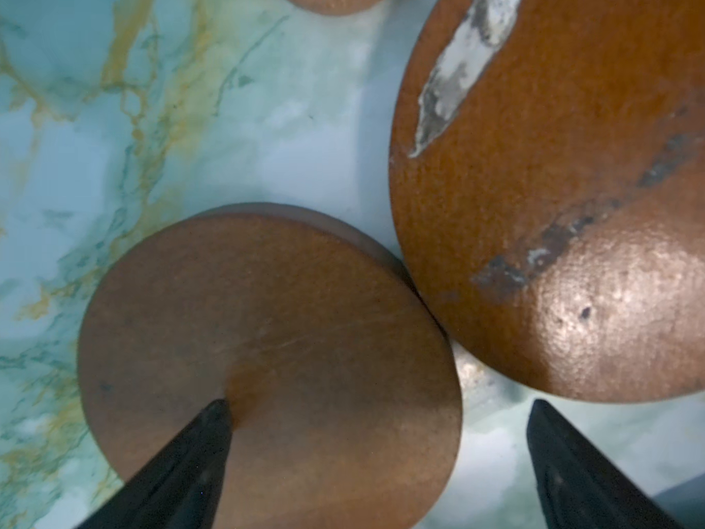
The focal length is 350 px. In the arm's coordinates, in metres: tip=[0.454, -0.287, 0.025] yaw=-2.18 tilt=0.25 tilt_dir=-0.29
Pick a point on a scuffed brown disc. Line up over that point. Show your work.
Scuffed brown disc: at (257, 309)
Where the gripper would land: (373, 418)
Gap right in the image ≈ -0.029 m
Gap up in the image ≈ 0.030 m
Image right, in the arm's axes = (cos(yaw), sin(yaw)) = (cos(-2.18), sin(-2.18)) = (-0.572, -0.820)
Image up, in the arm's axes = (-sin(yaw), cos(yaw)) = (0.820, -0.572)
Move = gap right * image right + gap up * image up = -0.029 * (-0.572, -0.820) + 0.030 * (0.820, -0.572) = (0.041, 0.007) m
Target = tip + move = (0.454, -0.287) + (0.041, 0.007) = (0.495, -0.280) m
Distance to move = sqrt(0.041^2 + 0.007^2) = 0.042 m
Lined up before moving (within 0.02 m)? 0.042 >= 0.02, so no
